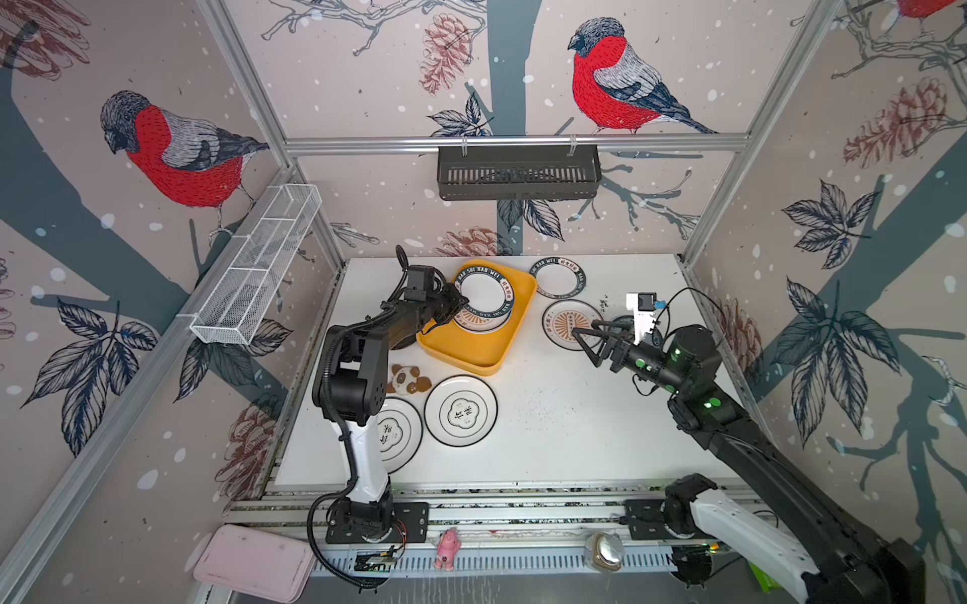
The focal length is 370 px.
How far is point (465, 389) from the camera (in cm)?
92.4
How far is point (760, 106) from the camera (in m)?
0.881
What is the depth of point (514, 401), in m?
0.912
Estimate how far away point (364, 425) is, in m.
0.554
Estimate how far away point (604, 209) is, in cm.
113.3
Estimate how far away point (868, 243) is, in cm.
65.9
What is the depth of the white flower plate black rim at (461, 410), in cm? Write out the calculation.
Actual span ≈ 18.1 cm
Edge pixels: (435, 384), (487, 436)
Span in pixels = √((487 - 435)² + (436 - 384)²) = 74 px
Distance = focal length · actual span / span in pixels = 370 · 18.1 / 74 = 90.5 cm
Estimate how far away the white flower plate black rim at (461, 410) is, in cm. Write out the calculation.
Actual span ≈ 17.2 cm
Edge pixels: (435, 436), (487, 384)
Span in pixels = √((487 - 435)² + (436 - 384)²) = 74 px
Distance = focal length · actual span / span in pixels = 370 · 17.2 / 74 = 86.0 cm
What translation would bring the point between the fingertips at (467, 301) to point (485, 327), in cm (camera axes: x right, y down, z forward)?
5.0, 7.5, 1.5
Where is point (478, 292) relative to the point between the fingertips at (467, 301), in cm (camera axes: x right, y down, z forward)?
2.5, -2.5, 9.2
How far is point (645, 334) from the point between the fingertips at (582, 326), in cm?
11.5
